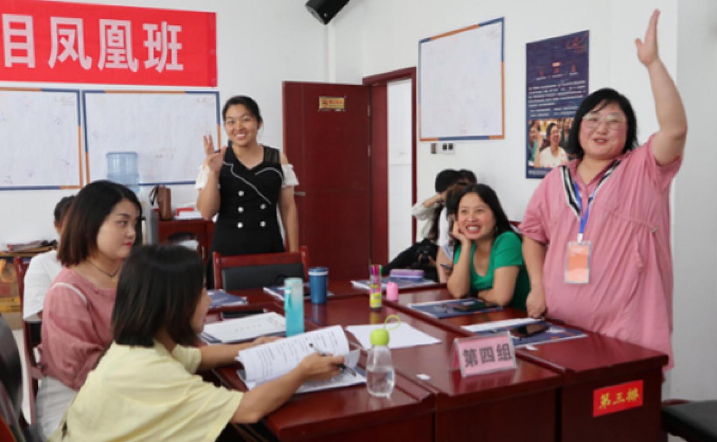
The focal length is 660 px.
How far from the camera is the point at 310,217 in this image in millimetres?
5660

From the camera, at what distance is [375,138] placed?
589cm

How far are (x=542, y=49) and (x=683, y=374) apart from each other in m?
1.90

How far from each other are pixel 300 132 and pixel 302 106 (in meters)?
0.21

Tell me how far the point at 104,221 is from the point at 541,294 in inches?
57.1

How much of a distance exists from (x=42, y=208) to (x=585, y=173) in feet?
14.4

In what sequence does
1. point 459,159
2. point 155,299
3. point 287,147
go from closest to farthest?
1. point 155,299
2. point 459,159
3. point 287,147

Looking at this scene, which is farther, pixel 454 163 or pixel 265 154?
pixel 454 163

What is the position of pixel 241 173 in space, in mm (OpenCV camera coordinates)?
(-570, -231, 3238)

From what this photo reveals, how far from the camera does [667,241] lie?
7.11ft

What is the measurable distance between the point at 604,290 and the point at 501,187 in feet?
6.79

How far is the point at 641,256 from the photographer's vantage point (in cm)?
211

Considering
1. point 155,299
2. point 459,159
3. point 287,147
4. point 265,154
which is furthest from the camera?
point 287,147

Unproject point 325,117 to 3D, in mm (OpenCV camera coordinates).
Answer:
(-279, -881, 5629)

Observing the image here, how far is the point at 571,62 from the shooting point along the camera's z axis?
11.9 feet

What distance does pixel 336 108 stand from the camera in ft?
18.5

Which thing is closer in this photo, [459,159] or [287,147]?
[459,159]

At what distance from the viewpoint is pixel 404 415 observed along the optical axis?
1.47 m

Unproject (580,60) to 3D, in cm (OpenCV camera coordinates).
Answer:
(119, -86, 356)

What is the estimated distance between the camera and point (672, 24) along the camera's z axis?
9.52 ft

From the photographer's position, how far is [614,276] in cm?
215

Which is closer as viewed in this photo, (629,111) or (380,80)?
(629,111)

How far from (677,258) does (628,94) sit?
809 millimetres
